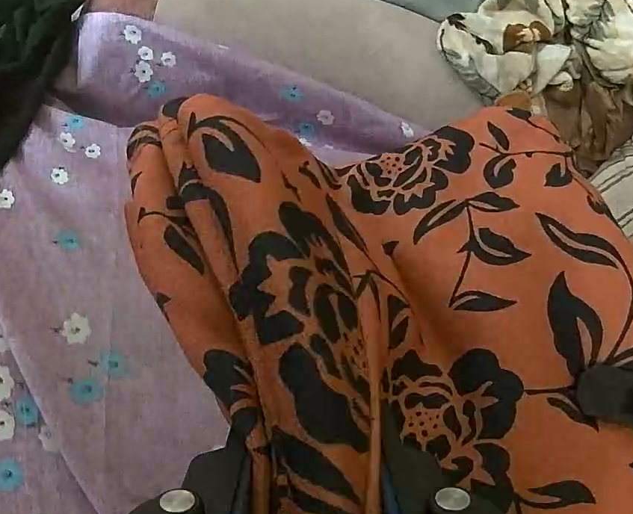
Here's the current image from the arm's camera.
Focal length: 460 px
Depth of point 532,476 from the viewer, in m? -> I'd estimate 0.133 m.
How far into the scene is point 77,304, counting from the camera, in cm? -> 31.5 cm from the camera.
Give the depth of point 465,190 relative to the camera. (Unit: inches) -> Depth: 8.0 in.
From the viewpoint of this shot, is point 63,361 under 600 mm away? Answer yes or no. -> Yes
